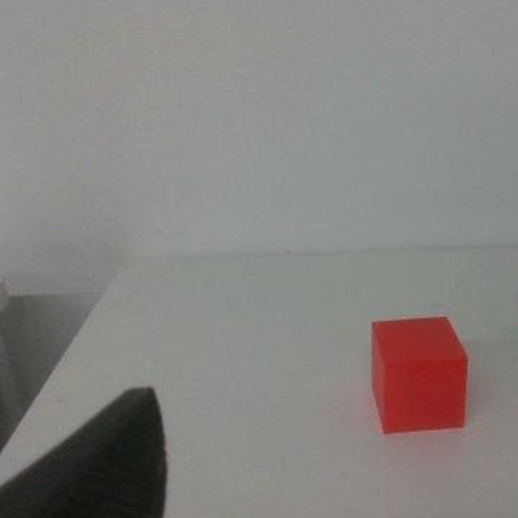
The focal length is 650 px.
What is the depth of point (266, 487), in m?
0.36
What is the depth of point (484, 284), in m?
0.59
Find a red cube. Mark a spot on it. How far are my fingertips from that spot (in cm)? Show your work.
Where the fingertips would meet: pixel (372, 418), depth ~ 11.9 cm
Red cube: pixel (420, 376), depth ~ 38.0 cm
Forward = object depth - fingertip depth = 38.0 - 11.9 = 26.1 cm
Right of the fingertips ~ 3.6 cm
Down from the fingertips ~ 3.8 cm
Straight-line distance = sqrt(forward**2 + right**2 + down**2) = sqrt(26.1**2 + 3.6**2 + 3.8**2) = 26.6 cm
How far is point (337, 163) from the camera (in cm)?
62.8
